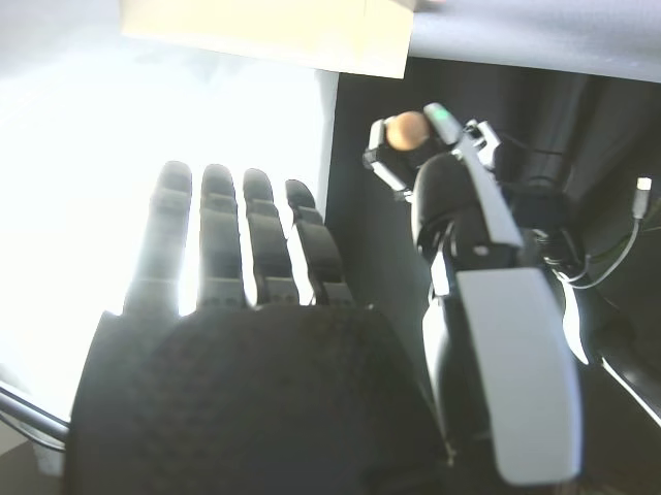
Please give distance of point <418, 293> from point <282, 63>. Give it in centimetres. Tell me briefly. Straight-line distance, point <418, 293> to point <282, 63>: 69.4 centimetres.
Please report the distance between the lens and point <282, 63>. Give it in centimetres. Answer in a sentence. The distance between the lens and point <282, 63> is 65.9 centimetres.
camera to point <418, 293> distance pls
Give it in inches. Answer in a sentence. Point <418, 293> has a depth from the camera of 38.7 inches.
